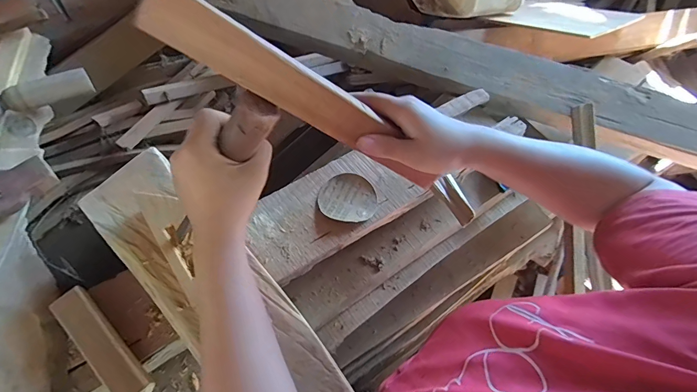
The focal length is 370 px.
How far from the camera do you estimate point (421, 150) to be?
0.329m

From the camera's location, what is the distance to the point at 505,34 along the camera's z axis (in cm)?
110.7

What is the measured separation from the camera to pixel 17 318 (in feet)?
1.581

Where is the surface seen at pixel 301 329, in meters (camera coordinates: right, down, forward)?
(-0.059, 0.169, 0.464)

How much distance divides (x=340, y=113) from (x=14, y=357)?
508 mm

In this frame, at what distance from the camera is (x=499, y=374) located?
0.256 m

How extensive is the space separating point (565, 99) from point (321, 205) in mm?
619

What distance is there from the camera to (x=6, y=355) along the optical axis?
455mm

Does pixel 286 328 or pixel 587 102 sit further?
pixel 587 102

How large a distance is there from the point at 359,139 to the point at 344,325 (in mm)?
439

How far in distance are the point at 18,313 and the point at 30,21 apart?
0.596 m

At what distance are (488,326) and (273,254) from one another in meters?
0.361

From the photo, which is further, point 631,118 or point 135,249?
point 631,118

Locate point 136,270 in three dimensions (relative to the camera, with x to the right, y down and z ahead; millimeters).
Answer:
(-283, 100, 491)

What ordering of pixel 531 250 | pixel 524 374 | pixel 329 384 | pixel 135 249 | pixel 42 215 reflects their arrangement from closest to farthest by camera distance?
pixel 524 374 < pixel 329 384 < pixel 135 249 < pixel 42 215 < pixel 531 250

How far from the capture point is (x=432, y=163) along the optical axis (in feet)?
1.104

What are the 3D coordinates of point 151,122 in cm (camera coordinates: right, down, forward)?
(-45.1, -16.8, 84.3)

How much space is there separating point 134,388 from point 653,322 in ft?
1.760

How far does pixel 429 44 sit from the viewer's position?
84.1 centimetres

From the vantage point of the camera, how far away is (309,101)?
0.293m

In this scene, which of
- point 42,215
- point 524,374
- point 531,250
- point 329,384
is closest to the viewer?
point 524,374

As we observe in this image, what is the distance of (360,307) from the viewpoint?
2.212 feet

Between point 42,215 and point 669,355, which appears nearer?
point 669,355
